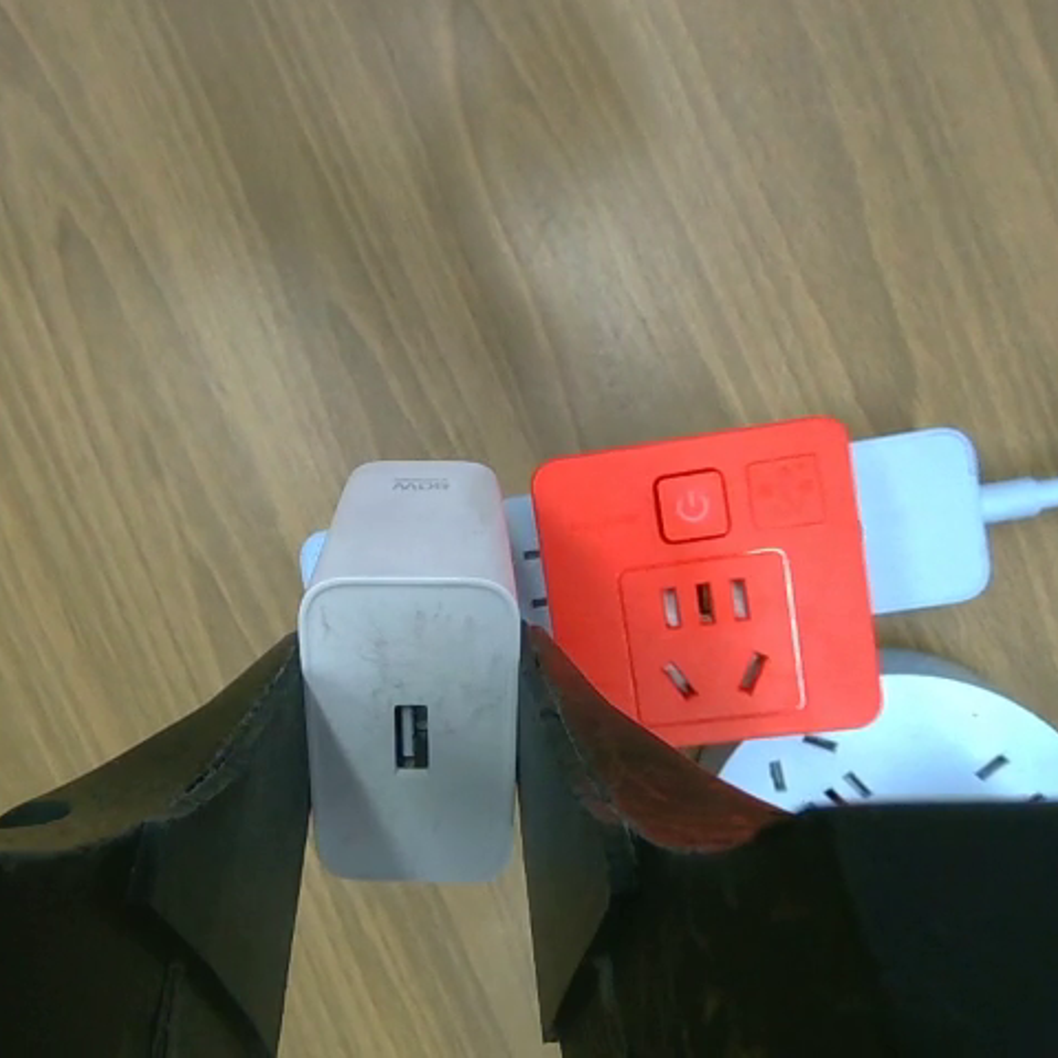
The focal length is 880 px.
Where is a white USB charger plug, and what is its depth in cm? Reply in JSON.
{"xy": [411, 618], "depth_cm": 12.1}
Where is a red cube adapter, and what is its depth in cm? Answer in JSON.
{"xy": [704, 556], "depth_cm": 16.3}
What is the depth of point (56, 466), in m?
0.277
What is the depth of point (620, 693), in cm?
16.8
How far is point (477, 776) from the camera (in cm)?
13.1
